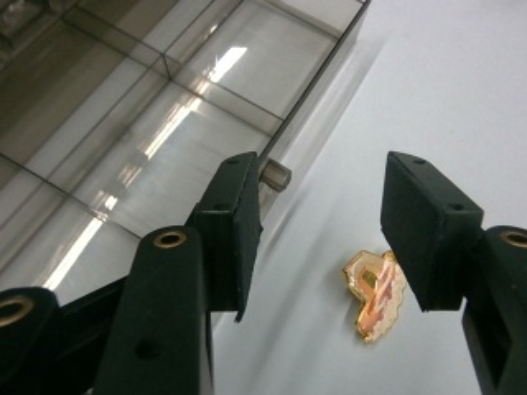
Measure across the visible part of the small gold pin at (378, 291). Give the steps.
Actual span ≈ 3.2 cm
Opposite edges: (369, 252), (387, 329)
Span in the image = √((387 − 369)² + (329 − 252)²) = 79 px
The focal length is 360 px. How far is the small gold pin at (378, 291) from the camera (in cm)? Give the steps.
Depth = focal length × actual span ÷ span in the image = 360 × 3.2 ÷ 79 = 14.6 cm
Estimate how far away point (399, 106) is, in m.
0.19
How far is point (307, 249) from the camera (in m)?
0.15
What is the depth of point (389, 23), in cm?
20.7
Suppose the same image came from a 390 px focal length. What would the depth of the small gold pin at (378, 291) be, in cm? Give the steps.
Depth = focal length × actual span ÷ span in the image = 390 × 3.2 ÷ 79 = 15.8 cm
